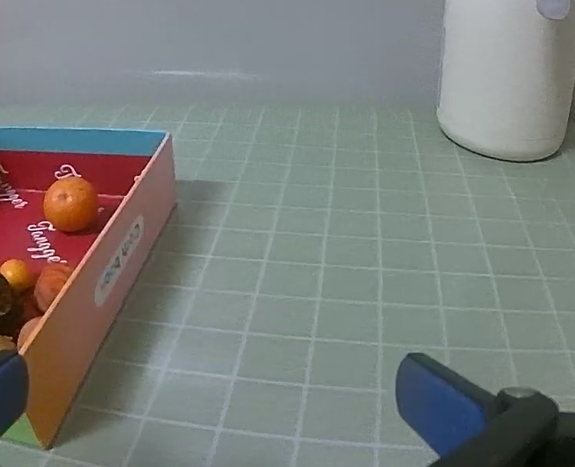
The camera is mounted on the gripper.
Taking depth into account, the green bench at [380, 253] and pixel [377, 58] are 28.7 centimeters apart.
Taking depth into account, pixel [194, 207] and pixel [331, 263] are 11.9 centimeters apart.
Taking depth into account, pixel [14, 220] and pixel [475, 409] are 39.1 centimeters apart.
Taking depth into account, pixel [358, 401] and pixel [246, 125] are 34.6 centimeters apart.
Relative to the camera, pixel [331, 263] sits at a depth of 36.8 centimeters.
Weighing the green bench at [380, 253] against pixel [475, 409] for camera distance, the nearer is pixel [475, 409].
